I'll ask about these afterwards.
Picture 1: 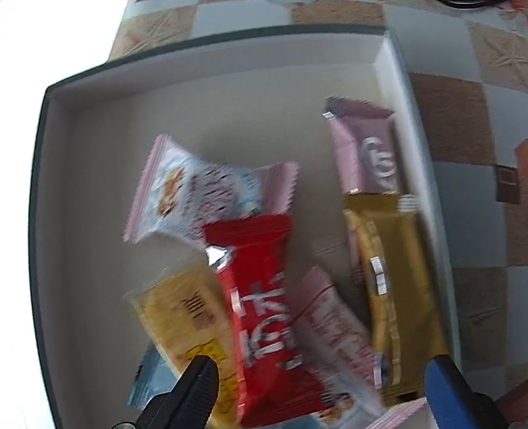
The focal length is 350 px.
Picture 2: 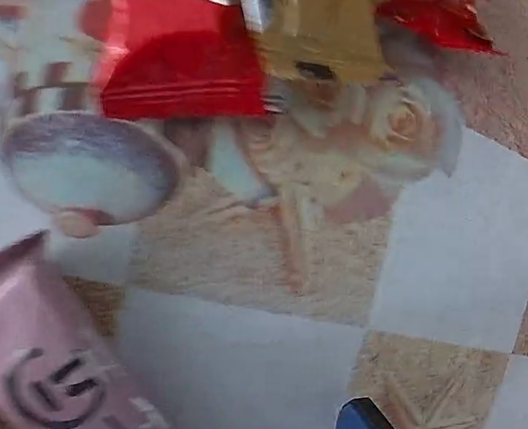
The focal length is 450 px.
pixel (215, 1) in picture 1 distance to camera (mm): 222
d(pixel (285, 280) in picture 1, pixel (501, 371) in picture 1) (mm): 142
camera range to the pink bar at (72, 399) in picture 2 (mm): 87
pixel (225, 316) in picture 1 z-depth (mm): 154
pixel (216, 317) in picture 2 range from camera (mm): 108
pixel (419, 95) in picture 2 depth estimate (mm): 122
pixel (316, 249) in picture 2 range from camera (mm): 114
